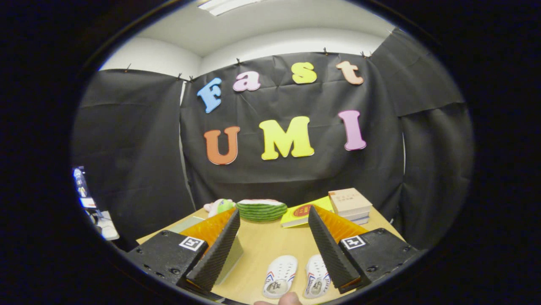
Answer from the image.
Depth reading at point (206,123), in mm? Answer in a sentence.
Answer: It's 988 mm away.
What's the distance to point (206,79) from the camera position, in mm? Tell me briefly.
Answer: Around 1006 mm.
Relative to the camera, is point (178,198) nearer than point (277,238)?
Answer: No.
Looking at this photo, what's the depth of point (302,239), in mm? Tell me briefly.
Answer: 476 mm.
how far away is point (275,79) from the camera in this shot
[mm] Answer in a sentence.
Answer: Point (275,79) sits about 876 mm away.
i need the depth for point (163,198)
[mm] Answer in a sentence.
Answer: It's about 739 mm away.
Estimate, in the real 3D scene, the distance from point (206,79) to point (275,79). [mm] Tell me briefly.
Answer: Close to 697 mm.
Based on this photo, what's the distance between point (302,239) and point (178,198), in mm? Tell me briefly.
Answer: Best guess: 1018 mm.
